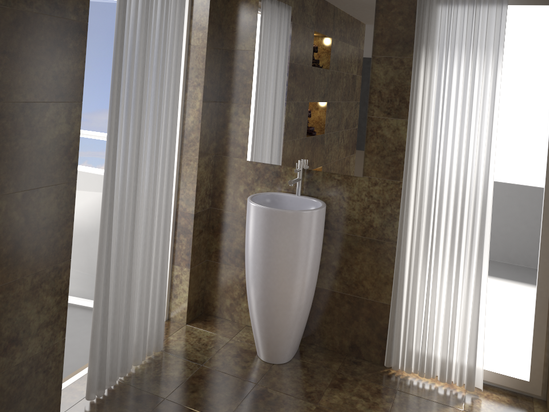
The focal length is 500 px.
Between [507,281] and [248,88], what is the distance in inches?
121

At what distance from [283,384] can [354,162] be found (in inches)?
49.1

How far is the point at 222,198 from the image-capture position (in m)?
3.39

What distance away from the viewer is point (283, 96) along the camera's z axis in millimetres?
3070

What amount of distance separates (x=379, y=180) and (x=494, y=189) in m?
2.68

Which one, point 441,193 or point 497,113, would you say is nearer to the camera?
point 497,113

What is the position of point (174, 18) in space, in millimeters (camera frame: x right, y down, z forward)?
(-555, -1016, 2595)

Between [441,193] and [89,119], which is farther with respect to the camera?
[89,119]

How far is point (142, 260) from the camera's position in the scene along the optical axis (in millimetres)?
2793

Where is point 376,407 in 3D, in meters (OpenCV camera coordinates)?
(0.51, 0.98, 2.77)

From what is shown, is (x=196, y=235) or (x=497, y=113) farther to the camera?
(x=196, y=235)

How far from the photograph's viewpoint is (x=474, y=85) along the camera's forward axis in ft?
8.56

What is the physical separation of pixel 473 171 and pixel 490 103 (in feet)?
1.25

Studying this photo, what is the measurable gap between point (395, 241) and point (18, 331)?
1.92 meters

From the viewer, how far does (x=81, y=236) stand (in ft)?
11.5

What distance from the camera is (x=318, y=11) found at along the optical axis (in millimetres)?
2869

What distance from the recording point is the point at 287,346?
3.03 meters

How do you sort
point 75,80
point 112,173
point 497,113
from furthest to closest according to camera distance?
1. point 497,113
2. point 112,173
3. point 75,80

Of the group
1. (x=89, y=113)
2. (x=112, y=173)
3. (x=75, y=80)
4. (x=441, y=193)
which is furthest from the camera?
(x=89, y=113)

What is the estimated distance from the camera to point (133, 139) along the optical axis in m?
2.49

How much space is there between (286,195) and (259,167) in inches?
10.7

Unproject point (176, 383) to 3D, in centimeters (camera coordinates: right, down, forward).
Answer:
(-50, 89, 284)

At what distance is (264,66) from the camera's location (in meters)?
3.09
